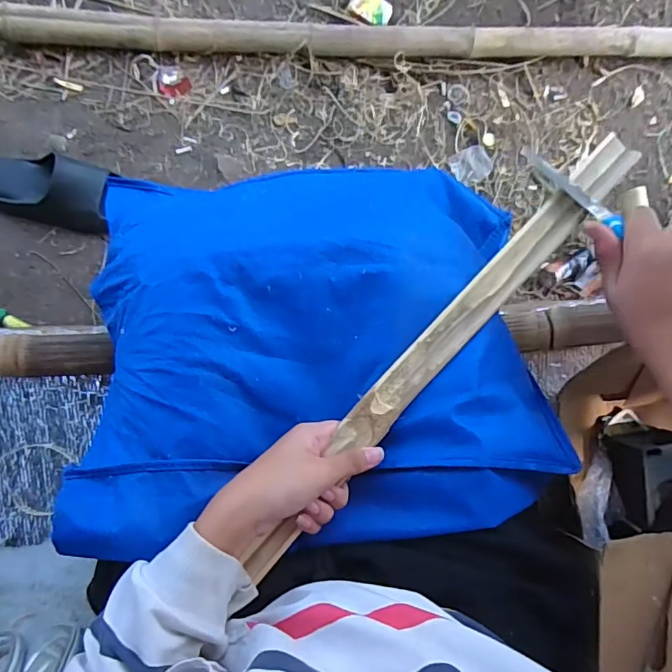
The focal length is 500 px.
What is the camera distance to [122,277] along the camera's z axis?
1.411 feet

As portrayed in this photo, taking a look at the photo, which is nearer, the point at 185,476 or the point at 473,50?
the point at 185,476

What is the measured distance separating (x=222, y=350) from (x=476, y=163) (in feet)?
3.12

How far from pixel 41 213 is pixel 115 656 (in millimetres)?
916

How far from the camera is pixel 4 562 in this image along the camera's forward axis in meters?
0.46

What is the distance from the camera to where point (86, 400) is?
0.48 m

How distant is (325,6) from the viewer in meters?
1.18

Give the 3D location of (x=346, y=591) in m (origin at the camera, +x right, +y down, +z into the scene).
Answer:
(0.007, 0.187, 0.340)

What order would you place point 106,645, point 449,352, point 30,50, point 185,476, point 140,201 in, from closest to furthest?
1. point 106,645
2. point 185,476
3. point 449,352
4. point 140,201
5. point 30,50

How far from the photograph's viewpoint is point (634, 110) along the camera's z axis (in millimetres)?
1258

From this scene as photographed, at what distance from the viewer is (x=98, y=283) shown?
1.455 feet

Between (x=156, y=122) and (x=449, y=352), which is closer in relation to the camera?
(x=449, y=352)

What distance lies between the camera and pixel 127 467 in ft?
1.20

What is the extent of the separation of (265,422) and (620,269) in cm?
29.8

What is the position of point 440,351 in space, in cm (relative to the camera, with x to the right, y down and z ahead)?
(8.1, 1.7, 40.8)

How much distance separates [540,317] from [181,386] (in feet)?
1.13

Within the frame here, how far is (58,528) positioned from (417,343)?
0.30m

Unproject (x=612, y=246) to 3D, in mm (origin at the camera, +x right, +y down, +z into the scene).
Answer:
(209, -62, 414)

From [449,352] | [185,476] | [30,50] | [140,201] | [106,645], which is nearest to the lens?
[106,645]

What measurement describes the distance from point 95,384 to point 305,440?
25.0 centimetres

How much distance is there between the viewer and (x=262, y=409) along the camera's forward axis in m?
0.40

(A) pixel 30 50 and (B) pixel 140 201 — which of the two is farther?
(A) pixel 30 50

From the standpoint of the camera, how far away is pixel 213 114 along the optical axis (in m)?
1.13
